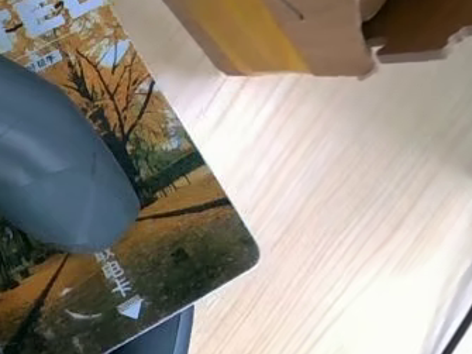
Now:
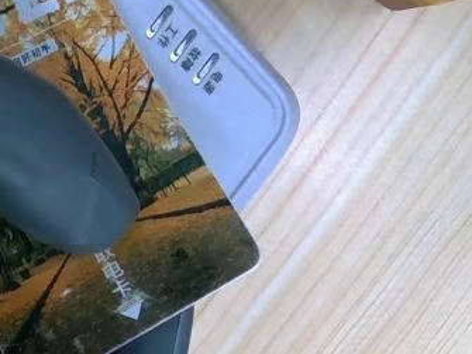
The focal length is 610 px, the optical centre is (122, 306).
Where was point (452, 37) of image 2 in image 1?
[272, 94]
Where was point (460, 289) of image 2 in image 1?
[286, 278]
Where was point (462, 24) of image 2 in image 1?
[276, 87]
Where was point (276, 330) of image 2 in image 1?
hidden
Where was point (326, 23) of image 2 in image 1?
[181, 82]
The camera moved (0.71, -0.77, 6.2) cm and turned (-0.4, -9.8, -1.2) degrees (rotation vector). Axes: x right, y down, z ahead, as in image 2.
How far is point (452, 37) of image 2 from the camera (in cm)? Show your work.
Same point in image 1: (272, 94)
Lens distortion: too large to triangulate
Depth ≈ 20.3 cm
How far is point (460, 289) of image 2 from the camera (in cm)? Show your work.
Same point in image 1: (286, 278)
Lens distortion: small
Without the rotation = (286, 278) rotated by (0.4, 9.8, 1.2) degrees = (405, 277)
Parallax in x = 405 - 460 = -55 px
Pixels from centre = 405 - 122 = 283 px
Depth = (focal length * move right - pixels from centre * move ahead) / parallax = (610 * 0.71 - 283 * 6.2) / (-55) = (433.1 - 1754.6) / (-55) = -1321.5 / (-55) = 24.0 cm
